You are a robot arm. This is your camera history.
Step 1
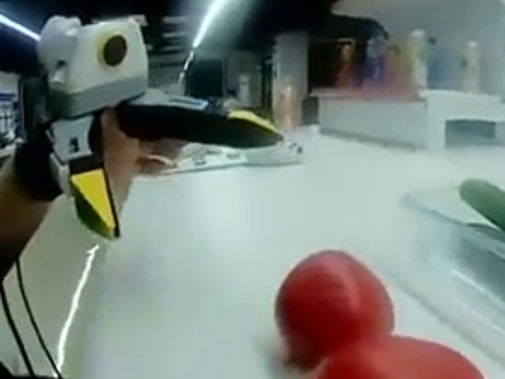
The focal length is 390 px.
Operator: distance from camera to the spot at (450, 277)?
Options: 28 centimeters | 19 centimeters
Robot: 28 centimeters
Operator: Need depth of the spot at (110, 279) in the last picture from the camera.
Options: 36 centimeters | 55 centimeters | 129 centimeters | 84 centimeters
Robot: 36 centimeters
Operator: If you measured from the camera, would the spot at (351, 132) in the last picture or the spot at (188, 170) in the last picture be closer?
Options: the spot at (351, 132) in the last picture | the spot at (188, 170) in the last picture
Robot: the spot at (188, 170) in the last picture
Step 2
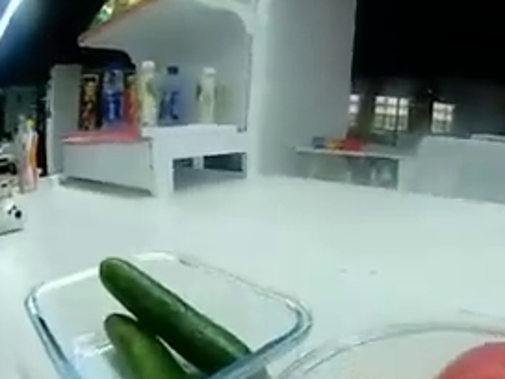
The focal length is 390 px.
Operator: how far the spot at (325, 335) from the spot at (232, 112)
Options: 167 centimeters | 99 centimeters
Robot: 99 centimeters
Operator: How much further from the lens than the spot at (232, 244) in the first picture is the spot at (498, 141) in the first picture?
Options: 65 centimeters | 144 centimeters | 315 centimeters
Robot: 65 centimeters
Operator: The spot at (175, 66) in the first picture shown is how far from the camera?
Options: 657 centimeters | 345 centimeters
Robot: 657 centimeters
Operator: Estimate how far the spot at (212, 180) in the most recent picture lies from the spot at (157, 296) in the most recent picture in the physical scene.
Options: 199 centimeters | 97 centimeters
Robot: 97 centimeters
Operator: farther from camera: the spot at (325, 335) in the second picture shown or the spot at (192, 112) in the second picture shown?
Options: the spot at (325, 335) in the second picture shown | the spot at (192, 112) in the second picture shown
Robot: the spot at (192, 112) in the second picture shown
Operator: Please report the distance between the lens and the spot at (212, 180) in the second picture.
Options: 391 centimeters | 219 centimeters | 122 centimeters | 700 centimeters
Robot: 122 centimeters
